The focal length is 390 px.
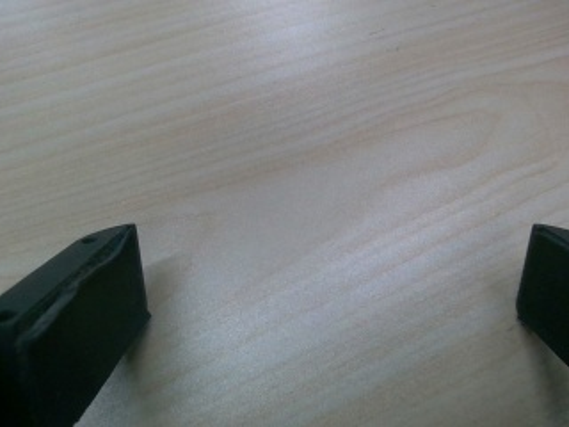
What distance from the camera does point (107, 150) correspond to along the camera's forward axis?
124 millimetres

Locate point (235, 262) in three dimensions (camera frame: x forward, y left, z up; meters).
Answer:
(0.106, 0.013, -0.013)

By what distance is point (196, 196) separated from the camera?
116 millimetres

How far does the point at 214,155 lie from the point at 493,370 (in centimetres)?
9.7

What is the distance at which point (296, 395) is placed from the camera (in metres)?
0.091

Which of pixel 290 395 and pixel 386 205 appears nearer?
pixel 290 395

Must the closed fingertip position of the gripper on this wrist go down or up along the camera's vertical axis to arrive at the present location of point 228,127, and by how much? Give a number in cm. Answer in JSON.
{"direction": "up", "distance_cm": 3.6}

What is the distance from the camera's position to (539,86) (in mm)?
131

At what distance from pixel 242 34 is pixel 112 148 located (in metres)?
0.065

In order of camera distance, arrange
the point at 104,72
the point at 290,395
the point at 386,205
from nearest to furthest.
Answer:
the point at 290,395 → the point at 386,205 → the point at 104,72

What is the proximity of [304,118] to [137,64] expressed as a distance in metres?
0.065

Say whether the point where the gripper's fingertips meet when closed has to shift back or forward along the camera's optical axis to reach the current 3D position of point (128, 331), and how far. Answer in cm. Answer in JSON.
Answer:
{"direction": "back", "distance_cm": 3.3}

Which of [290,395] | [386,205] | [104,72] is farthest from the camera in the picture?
[104,72]

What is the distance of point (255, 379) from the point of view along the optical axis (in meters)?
0.093

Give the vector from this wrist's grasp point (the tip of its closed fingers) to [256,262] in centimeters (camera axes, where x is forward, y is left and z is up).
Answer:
(-0.7, 1.9, -0.6)

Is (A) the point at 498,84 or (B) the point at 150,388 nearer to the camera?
(B) the point at 150,388

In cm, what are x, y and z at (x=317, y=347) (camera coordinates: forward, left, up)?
(9.5, -0.8, -3.3)

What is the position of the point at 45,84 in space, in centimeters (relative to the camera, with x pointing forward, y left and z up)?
(13.8, 8.5, 4.6)

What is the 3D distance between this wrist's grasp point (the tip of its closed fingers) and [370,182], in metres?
0.022

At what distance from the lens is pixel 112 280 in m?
0.074

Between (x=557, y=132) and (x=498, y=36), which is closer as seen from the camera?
(x=557, y=132)

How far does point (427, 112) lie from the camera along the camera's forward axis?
0.417 feet

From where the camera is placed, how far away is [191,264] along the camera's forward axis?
106 mm

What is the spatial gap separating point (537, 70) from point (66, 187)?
6.43 inches

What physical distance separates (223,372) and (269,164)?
0.200 feet

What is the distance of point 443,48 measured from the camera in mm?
140

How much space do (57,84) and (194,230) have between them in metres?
0.079
